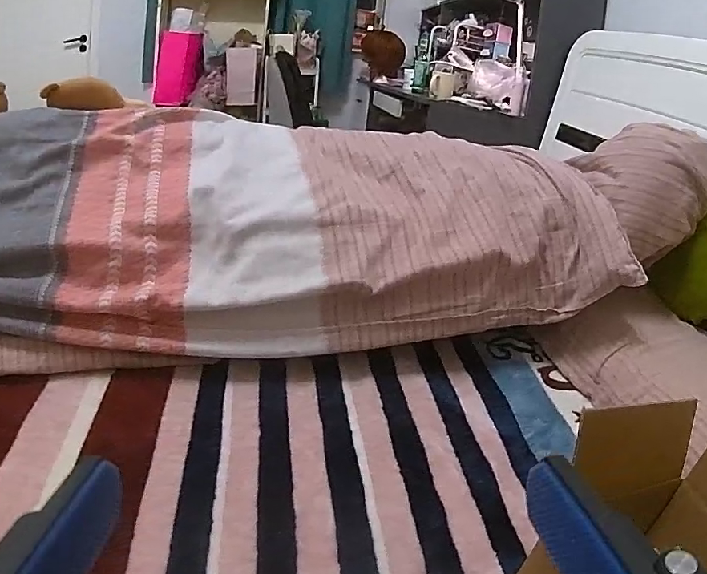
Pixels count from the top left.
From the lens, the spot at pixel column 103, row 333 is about 503mm away.
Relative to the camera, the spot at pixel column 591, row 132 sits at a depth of 1245mm.
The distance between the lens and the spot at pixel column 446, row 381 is 611mm.
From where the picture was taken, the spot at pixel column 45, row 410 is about 440mm away.
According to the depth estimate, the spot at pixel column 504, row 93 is 1530mm from the camera.
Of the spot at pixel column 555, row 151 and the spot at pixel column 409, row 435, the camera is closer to the spot at pixel column 409, row 435.
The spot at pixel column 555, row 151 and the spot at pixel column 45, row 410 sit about 1479mm from each other.
